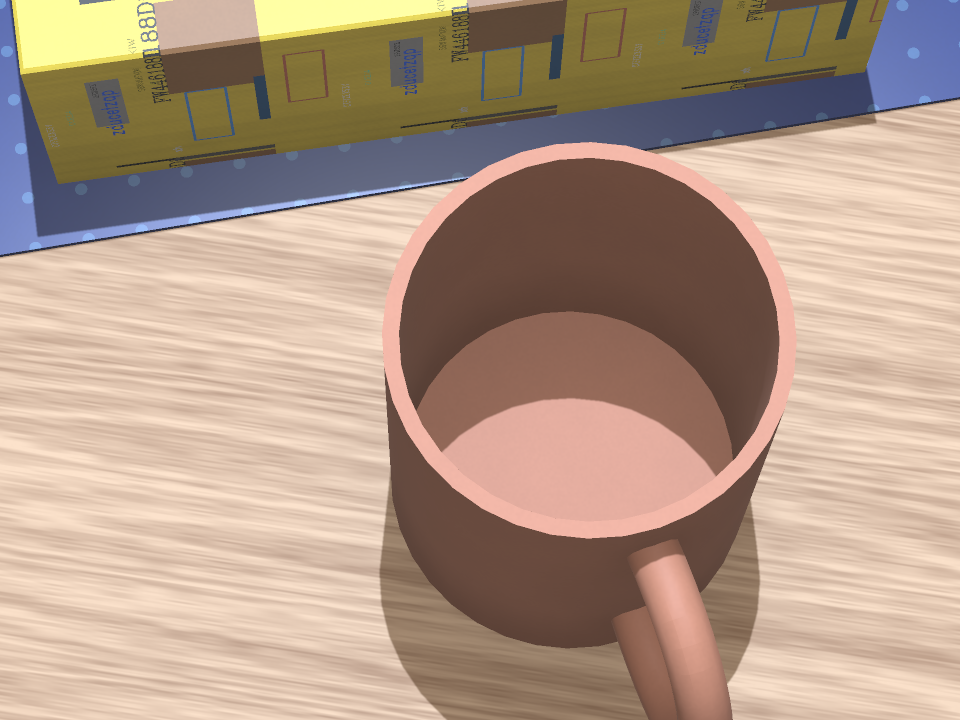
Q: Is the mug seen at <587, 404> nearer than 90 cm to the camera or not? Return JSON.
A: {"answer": true}
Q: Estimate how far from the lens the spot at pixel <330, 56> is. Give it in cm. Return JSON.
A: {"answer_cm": 61.0}
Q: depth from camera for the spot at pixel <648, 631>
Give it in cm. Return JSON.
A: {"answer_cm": 60.2}
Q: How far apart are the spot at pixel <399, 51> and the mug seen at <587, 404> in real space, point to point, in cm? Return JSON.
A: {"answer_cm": 8.4}
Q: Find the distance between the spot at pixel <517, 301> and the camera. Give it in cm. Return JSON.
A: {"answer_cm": 63.3}
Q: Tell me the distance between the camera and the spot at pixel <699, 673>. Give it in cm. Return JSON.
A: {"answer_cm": 54.7}
